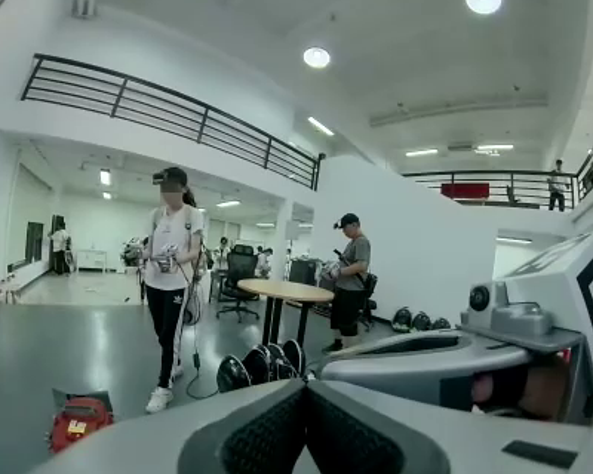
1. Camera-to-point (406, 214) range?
I'd say 4.15 meters.
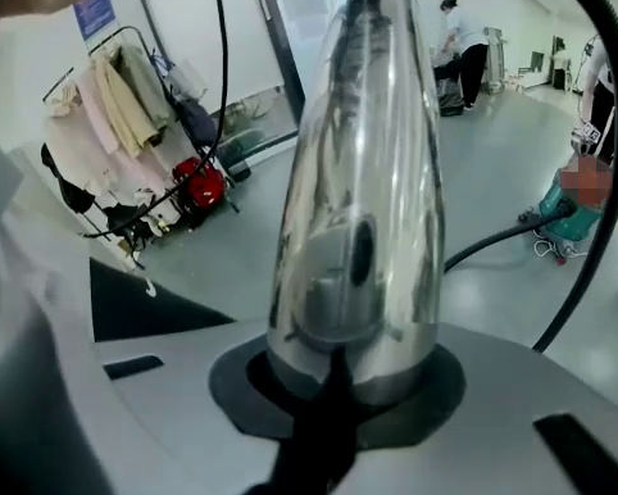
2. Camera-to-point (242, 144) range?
I'd say 1.90 meters.
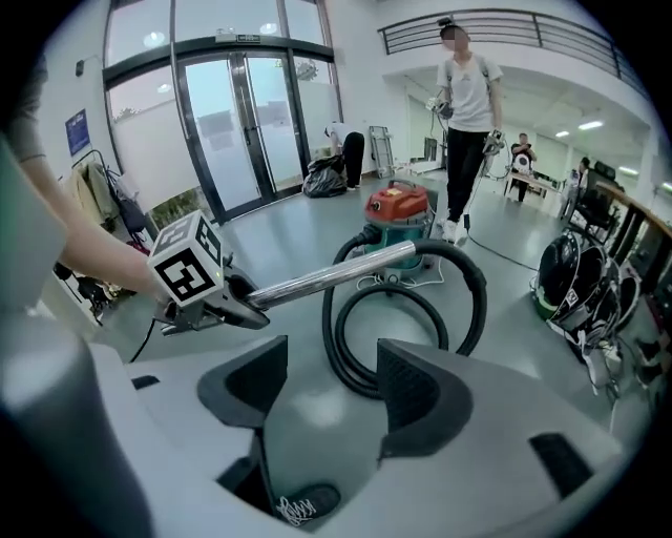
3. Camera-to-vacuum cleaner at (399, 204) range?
I'd say 0.58 meters.
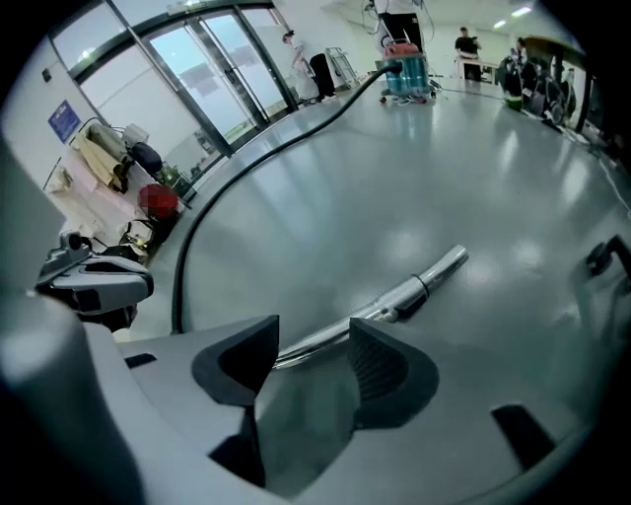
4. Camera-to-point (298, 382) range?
I'd say 0.20 meters.
